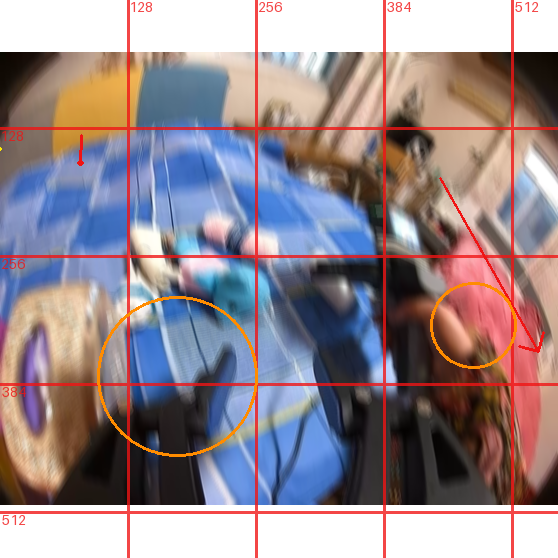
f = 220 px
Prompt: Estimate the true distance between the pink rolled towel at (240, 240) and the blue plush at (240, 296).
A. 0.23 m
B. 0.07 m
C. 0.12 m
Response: C.

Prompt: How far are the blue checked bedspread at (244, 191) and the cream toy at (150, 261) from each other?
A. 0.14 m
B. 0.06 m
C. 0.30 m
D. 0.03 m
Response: C.

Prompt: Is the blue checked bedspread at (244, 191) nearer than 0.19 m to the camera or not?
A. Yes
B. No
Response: B.

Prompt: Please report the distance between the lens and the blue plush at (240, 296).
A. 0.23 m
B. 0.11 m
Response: A.

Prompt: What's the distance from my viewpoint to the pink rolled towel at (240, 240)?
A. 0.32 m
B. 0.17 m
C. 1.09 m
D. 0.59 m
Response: A.

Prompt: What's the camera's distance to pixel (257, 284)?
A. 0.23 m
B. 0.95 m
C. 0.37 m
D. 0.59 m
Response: A.

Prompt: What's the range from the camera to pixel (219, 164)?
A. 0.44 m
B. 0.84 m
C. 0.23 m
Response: A.

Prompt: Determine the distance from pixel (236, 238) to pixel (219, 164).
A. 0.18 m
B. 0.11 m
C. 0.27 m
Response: C.

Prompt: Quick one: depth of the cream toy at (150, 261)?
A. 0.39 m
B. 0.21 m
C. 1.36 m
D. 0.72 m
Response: B.

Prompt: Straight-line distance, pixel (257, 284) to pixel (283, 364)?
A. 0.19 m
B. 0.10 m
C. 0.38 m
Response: B.

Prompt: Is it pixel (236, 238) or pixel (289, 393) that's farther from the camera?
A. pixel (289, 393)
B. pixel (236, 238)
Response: B.

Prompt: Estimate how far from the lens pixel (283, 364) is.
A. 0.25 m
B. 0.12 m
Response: A.

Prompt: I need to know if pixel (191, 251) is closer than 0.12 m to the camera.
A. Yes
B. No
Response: B.

